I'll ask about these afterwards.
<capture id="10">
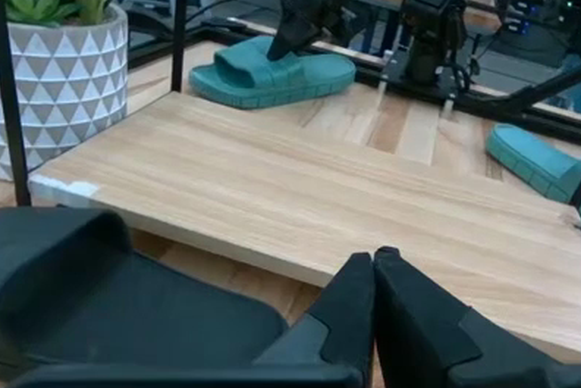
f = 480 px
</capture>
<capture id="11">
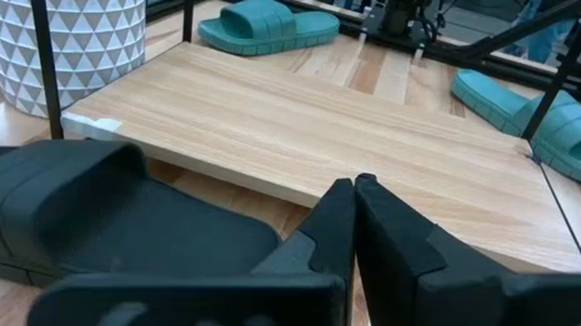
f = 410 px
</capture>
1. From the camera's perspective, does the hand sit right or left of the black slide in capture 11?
Right.
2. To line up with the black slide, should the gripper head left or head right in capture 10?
Left.
